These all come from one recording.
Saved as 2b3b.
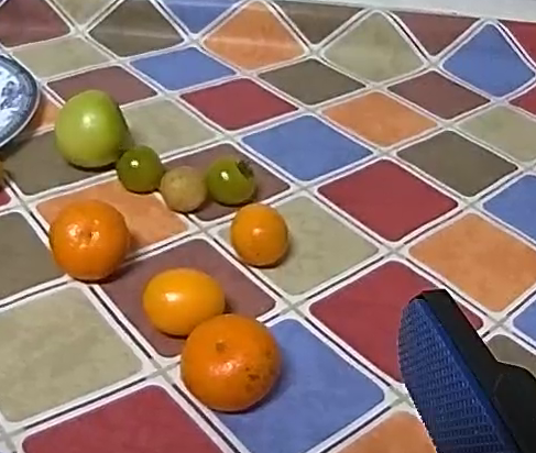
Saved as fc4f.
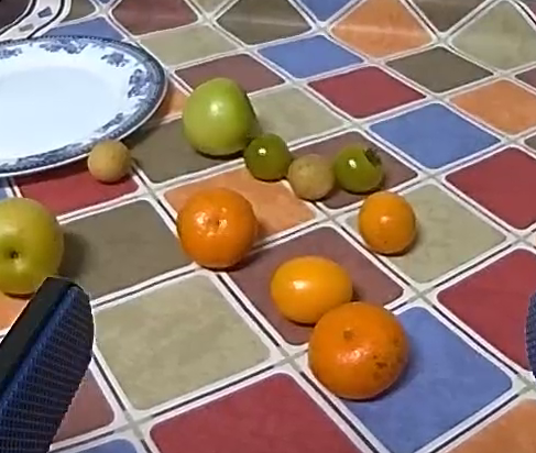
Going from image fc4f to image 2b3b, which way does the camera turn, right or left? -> right
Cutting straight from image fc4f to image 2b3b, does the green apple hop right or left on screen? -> left
